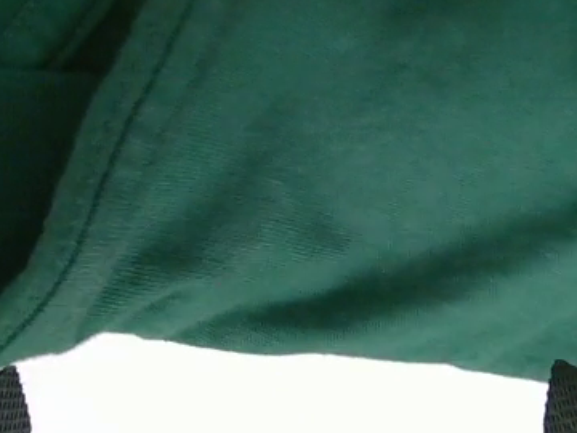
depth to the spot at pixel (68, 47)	9.9 centimeters
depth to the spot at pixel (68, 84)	10.0 centimeters
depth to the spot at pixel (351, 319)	14.0 centimeters
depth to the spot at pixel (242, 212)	11.3 centimeters
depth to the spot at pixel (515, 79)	11.8 centimeters
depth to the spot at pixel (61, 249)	8.6 centimeters
